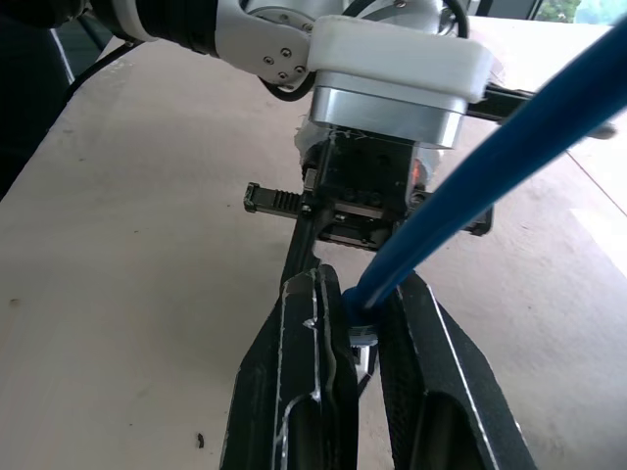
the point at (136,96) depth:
299 mm
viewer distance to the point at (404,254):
62 mm
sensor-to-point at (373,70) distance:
101 mm
